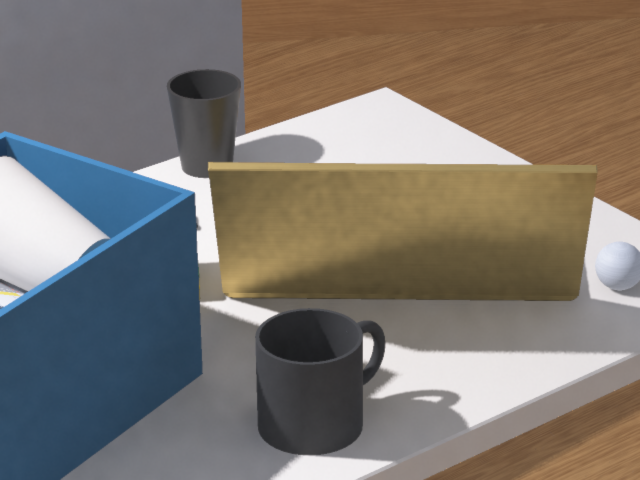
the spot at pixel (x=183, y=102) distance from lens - 204 centimetres
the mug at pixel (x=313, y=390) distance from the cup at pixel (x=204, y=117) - 48 centimetres
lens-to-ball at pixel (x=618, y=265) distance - 187 centimetres
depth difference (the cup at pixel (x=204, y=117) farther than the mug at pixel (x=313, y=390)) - 40 centimetres
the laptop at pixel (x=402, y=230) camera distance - 179 centimetres
